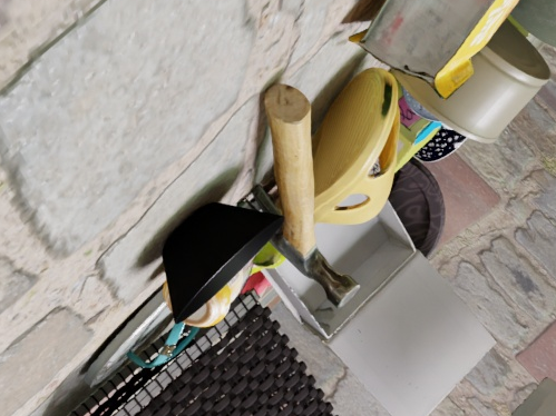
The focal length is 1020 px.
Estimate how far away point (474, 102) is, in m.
0.859
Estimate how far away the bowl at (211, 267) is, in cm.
83.3
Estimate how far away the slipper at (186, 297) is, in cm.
102.7
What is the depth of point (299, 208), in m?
0.810
